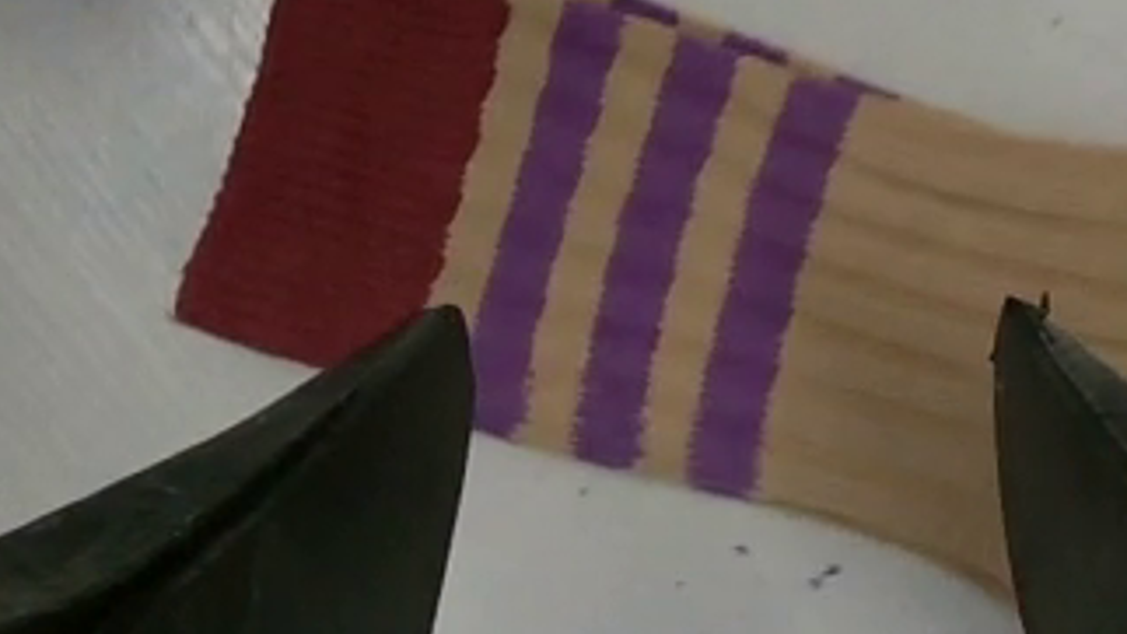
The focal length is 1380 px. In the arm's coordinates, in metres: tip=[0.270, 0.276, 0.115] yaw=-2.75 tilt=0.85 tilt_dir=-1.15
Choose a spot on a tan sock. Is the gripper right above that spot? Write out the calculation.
Tan sock: at (726, 264)
Where the gripper would land: (770, 263)
Error right in the picture ≈ -0.009 m
Error up in the picture ≈ 0.000 m
Picture right, in the arm's axes = (cos(yaw), sin(yaw)) = (cos(-2.75), sin(-2.75)) = (-0.924, -0.382)
Picture up, in the arm's axes = (-sin(yaw), cos(yaw)) = (0.382, -0.924)
Move = error right × picture right + error up × picture up = -0.009 × (-0.924, -0.382) + 0.000 × (0.382, -0.924) = (0.008, 0.003) m
New position = tip + move = (0.270, 0.276) + (0.008, 0.003) = (0.278, 0.279) m
Distance to move = √(0.008² + 0.003²) = 0.009 m
Lined up (within 0.02 m)? 0.009 < 0.02, so yes
